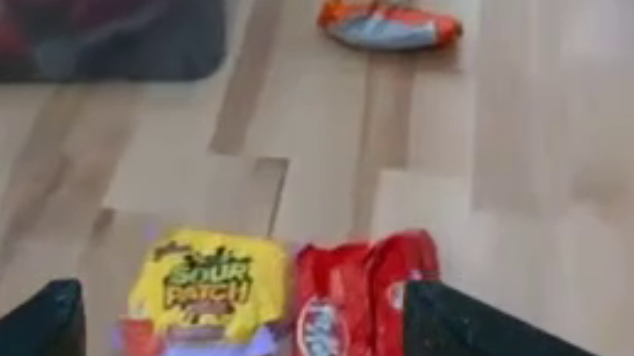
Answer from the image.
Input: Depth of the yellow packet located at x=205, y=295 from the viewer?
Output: 13.2 in.
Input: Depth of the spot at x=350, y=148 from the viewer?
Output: 16.1 in.
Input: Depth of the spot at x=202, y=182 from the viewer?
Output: 15.6 in.
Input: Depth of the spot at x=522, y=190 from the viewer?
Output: 15.4 in.
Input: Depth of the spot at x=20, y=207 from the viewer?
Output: 15.2 in.
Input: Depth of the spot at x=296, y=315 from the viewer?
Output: 13.0 in.
